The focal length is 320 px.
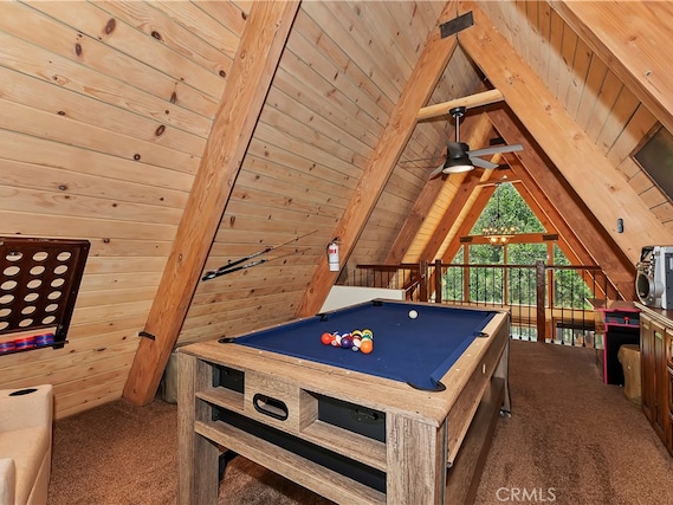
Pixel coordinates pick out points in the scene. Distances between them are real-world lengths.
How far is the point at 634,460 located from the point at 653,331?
0.77 metres

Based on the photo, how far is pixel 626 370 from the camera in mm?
2810

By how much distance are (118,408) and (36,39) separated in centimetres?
257

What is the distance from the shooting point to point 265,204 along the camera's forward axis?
2658 mm

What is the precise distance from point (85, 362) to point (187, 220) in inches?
52.0

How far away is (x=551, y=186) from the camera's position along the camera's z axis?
13.2ft

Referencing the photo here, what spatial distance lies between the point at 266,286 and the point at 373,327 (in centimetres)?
161

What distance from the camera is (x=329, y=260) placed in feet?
12.0

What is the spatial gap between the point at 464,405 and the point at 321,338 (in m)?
0.77

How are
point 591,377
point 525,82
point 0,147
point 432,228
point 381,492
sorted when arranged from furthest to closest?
1. point 432,228
2. point 591,377
3. point 525,82
4. point 0,147
5. point 381,492

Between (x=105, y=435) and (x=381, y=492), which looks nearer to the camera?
(x=381, y=492)

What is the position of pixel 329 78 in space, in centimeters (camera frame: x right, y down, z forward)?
(-6, -127, 236)

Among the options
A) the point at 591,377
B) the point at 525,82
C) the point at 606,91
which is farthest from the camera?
the point at 591,377

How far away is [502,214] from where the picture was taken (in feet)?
29.7

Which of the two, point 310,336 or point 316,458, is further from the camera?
point 310,336

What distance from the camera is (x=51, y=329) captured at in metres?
1.93

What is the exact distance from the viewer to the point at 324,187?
3101 mm

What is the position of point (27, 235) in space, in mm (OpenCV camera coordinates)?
(-1593, -86, 1585)

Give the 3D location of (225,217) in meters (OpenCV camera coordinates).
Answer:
(-0.85, -0.27, 2.41)

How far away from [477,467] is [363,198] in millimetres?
2477

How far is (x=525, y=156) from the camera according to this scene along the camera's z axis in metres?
4.05

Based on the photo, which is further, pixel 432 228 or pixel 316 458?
pixel 432 228

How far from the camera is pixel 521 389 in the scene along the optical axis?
299cm
